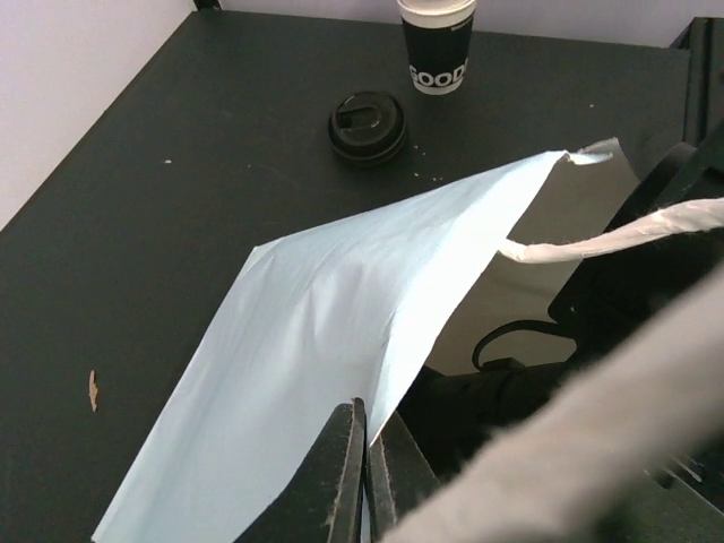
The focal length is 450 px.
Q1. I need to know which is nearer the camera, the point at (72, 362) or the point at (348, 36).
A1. point at (72, 362)

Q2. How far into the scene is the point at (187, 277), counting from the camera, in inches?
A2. 18.0

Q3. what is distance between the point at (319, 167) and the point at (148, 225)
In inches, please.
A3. 8.0

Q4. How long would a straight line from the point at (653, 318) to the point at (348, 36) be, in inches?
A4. 24.2

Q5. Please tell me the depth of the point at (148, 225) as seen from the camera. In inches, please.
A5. 19.6

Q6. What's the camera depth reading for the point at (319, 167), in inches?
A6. 19.9

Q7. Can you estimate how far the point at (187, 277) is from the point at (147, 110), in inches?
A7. 11.6

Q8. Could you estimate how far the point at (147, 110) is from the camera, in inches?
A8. 23.8

